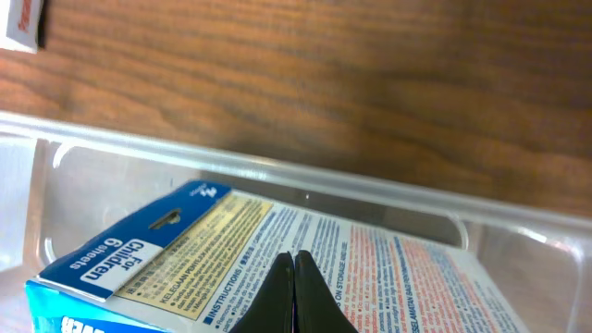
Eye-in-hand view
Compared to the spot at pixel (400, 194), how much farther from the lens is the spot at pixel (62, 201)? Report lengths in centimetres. 3.8cm
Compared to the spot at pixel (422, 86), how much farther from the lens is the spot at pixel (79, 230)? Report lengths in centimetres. 4.2cm
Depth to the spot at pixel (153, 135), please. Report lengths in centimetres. 20.4cm
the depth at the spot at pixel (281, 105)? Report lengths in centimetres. 18.8cm
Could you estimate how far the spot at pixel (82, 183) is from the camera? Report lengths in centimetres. 21.4cm
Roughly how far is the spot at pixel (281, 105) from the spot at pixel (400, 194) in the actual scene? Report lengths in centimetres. 9.0cm
